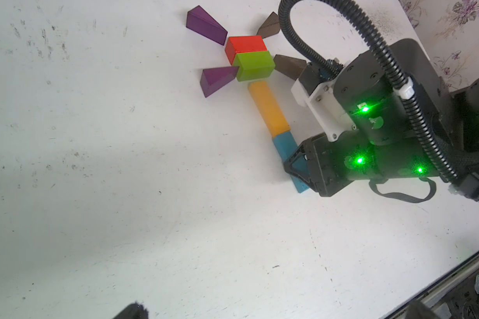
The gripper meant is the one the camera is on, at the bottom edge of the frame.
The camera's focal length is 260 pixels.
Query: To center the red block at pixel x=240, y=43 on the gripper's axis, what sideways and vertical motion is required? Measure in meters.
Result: Shift 0.056 meters left and 0.064 meters up.
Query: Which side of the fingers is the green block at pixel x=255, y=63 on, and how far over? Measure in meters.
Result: 0.032 meters left, approximately.
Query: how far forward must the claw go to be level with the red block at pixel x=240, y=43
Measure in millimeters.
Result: Estimated 389 millimeters.
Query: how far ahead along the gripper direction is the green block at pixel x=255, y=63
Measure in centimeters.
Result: Still 37.7 centimeters.
